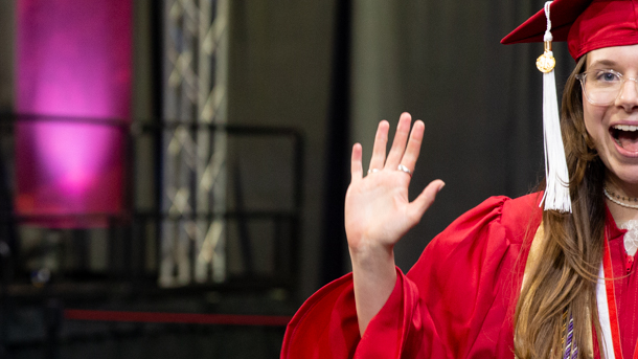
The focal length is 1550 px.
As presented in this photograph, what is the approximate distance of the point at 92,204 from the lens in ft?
37.9

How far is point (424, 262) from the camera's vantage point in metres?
1.96

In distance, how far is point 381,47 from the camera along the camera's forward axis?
36.4 feet

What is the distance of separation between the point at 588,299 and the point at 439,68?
9.01 metres

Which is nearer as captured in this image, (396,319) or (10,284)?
(396,319)

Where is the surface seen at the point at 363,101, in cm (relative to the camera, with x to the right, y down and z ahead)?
(32, -56, 1112)

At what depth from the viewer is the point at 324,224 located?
445 inches

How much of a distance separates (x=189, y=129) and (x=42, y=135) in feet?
6.03

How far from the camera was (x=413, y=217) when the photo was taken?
1806mm

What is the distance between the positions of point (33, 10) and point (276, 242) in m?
2.56

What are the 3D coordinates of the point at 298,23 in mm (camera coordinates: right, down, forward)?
(-153, -1156, 11602)

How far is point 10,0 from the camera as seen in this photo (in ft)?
40.0

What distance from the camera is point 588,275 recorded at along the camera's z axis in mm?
1840

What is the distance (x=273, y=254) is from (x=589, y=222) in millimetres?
9560

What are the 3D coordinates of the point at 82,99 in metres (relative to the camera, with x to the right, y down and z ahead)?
(-1.79, -0.60, 11.70)

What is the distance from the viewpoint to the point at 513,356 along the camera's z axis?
1852 millimetres

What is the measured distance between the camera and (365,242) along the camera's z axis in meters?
1.80

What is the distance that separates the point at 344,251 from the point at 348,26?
1.65 metres

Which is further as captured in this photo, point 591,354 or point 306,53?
point 306,53

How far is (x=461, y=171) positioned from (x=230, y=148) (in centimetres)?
184

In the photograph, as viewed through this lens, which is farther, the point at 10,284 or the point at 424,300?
the point at 10,284
